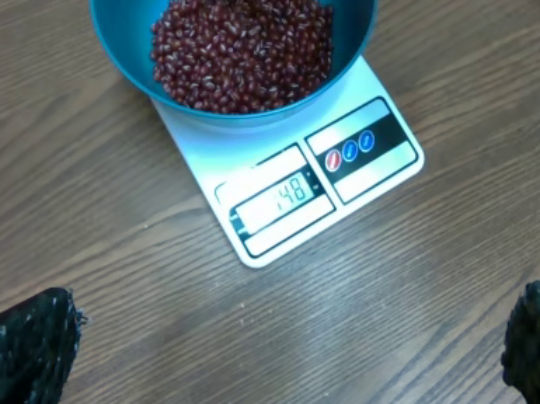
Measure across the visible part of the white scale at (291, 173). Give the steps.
Real size: about 15.1 cm
Edges: (202, 189), (384, 89)
Size in pixels = sqrt((384 - 202)^2 + (189 - 89)^2) = 208 px
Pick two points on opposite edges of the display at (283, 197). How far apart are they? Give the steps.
Real size: about 5.2 cm
Edges: (243, 221), (308, 183)
Size in pixels = sqrt((308 - 243)^2 + (221 - 183)^2) = 75 px
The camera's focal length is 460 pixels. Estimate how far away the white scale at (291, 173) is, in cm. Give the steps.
Depth = focal length * real size / size in pixels = 460 * 15.1 / 208 = 33.4 cm
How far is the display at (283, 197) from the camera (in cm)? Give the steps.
Depth = focal length * real size / size in pixels = 460 * 5.2 / 75 = 31.9 cm
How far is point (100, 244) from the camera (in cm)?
31.8
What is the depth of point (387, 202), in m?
0.338
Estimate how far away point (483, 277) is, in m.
0.327
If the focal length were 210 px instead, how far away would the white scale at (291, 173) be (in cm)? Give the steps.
Depth = focal length * real size / size in pixels = 210 * 15.1 / 208 = 15.2 cm
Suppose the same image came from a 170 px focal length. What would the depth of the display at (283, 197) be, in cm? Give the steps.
Depth = focal length * real size / size in pixels = 170 * 5.2 / 75 = 11.8 cm
